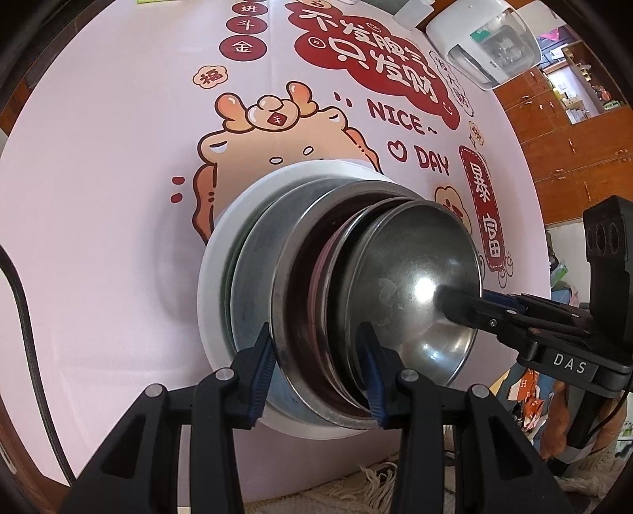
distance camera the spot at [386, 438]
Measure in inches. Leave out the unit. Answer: 8.0
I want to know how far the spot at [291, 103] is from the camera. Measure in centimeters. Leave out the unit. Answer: 19.5
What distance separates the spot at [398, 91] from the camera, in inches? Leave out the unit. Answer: 10.4
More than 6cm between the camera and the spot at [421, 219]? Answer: Yes.
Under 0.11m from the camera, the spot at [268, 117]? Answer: No.
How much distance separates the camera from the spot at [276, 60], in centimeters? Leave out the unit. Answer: 19.5
